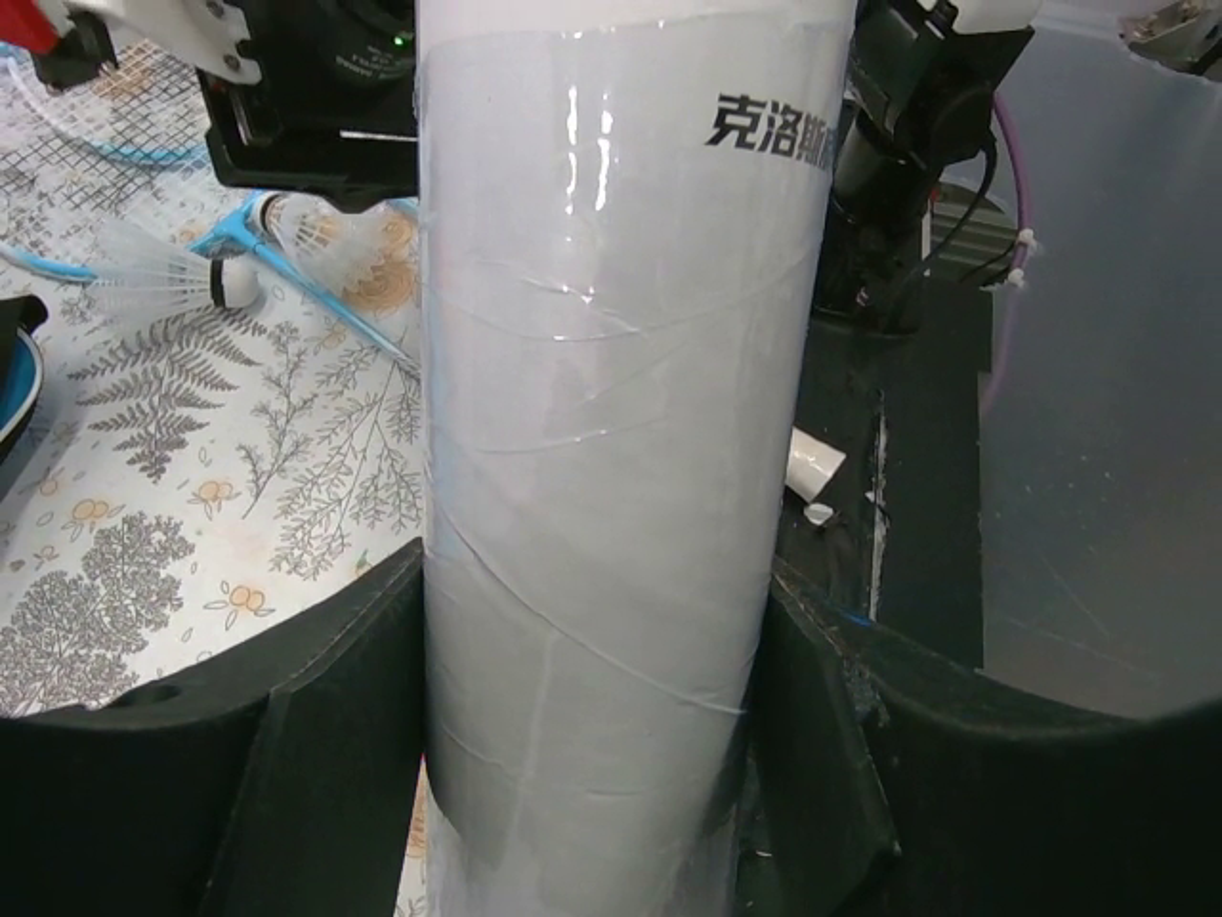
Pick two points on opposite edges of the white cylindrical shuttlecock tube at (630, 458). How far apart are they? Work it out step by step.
True size ≈ 5.0 cm
Edge pixels: (426, 458), (785, 458)
Size in pixels = 785 - 426 = 359 px
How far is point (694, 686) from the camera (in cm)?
10.1
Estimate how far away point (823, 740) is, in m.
0.092
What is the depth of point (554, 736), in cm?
10.0
